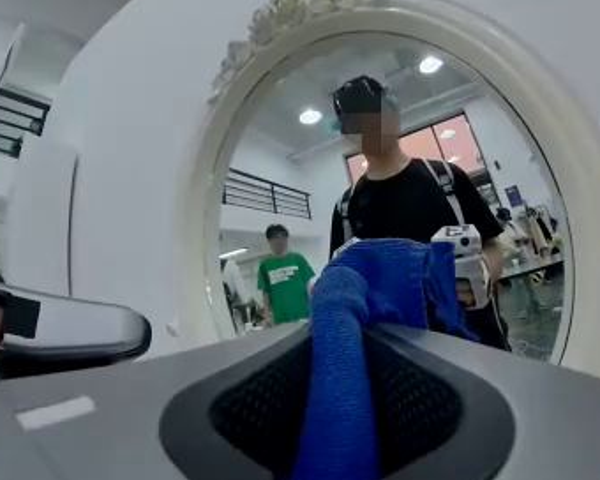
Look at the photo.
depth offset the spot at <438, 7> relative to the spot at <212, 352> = 10 centimeters
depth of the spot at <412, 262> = 11 centimeters
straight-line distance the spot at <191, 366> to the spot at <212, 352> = 1 centimeter
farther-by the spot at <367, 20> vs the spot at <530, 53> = 10 centimeters
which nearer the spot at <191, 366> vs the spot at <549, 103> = The spot at <191, 366>
